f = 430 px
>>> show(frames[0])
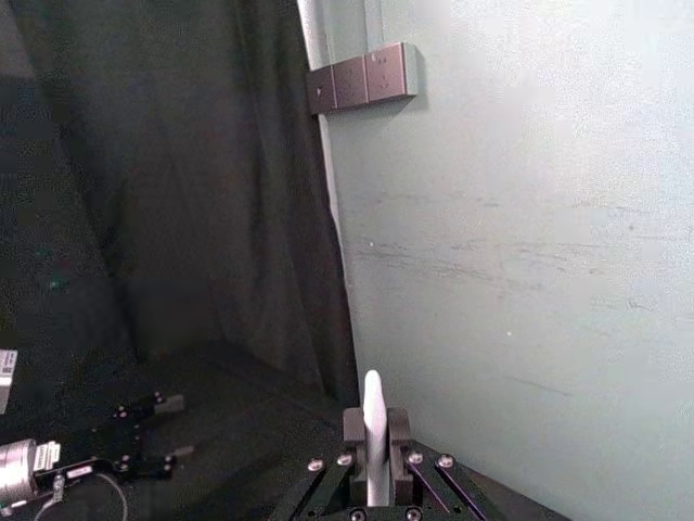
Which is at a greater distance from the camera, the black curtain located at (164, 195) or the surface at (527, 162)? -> the black curtain located at (164, 195)
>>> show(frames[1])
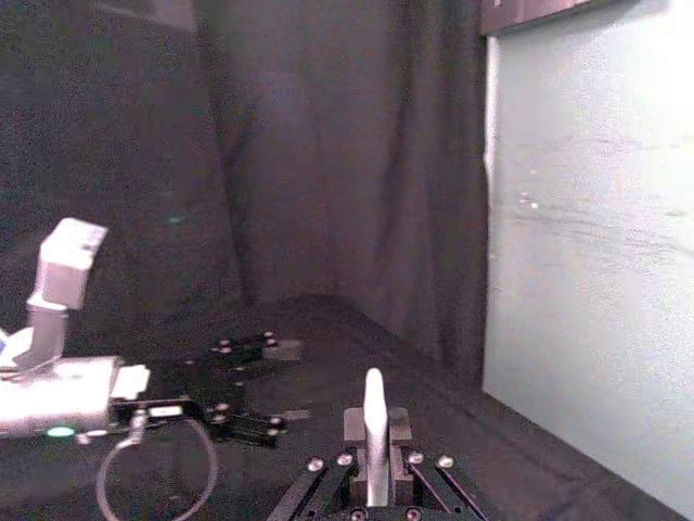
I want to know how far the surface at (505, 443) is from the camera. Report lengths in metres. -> 0.433 m
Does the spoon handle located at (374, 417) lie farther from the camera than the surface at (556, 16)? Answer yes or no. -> no
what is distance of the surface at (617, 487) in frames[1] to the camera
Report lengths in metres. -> 0.370 m
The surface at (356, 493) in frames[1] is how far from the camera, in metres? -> 0.129 m
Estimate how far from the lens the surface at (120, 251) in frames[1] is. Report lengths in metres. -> 0.722 m
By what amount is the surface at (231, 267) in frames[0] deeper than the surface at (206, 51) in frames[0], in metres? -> 0.130 m
